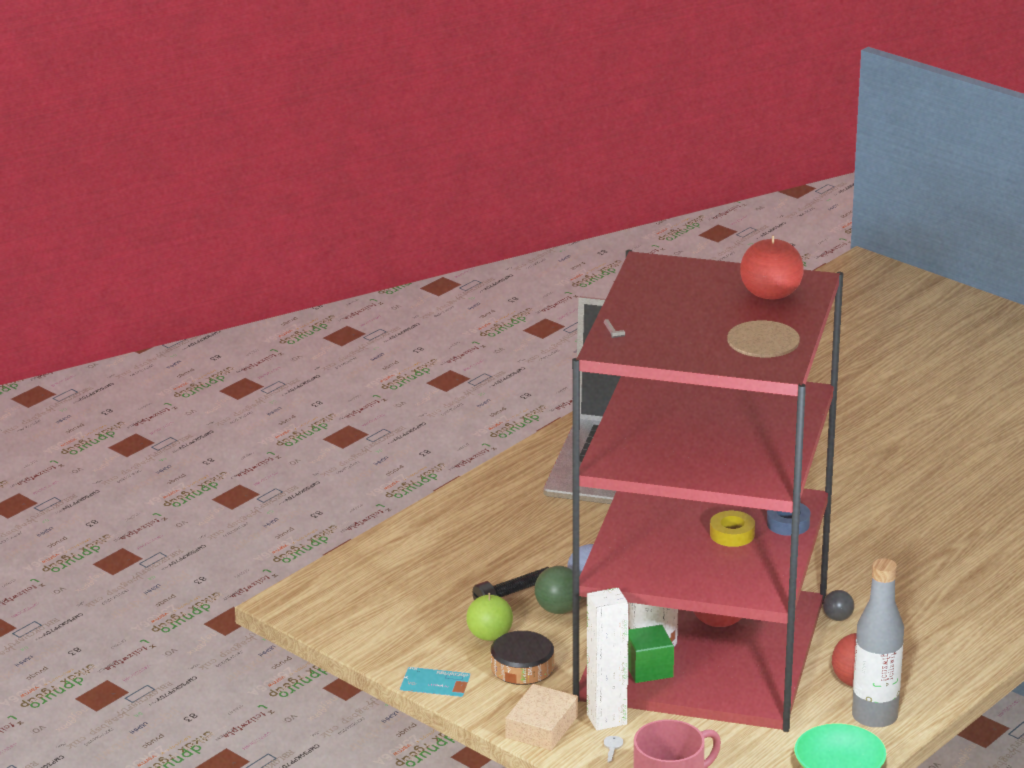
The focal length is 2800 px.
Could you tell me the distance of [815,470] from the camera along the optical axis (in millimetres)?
4190

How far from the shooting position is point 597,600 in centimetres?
355.0

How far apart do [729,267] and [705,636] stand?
0.512 metres

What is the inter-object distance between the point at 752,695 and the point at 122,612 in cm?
188.8

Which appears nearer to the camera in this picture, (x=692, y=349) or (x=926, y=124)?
(x=692, y=349)

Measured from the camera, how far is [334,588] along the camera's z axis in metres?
3.925

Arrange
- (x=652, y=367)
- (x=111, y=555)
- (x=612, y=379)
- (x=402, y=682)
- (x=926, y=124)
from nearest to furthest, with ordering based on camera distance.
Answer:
1. (x=652, y=367)
2. (x=402, y=682)
3. (x=612, y=379)
4. (x=926, y=124)
5. (x=111, y=555)

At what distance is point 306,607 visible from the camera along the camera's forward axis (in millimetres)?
3884

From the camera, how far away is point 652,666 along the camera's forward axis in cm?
368.4

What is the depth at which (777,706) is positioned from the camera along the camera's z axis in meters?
3.644

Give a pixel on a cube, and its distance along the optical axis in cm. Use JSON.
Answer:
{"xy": [650, 654], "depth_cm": 367.4}

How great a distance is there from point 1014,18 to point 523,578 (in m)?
3.473

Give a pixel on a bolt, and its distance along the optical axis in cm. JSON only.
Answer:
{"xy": [506, 585], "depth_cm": 388.0}

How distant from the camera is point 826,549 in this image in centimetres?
383.2

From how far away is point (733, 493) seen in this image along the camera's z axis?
347.4cm

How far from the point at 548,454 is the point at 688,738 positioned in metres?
0.821

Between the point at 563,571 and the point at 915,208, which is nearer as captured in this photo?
the point at 563,571

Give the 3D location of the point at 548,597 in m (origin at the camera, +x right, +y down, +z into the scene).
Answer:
(0.050, 0.291, 3.827)

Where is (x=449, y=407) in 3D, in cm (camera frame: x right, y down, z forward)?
(-13.2, 4.9, 590.0)
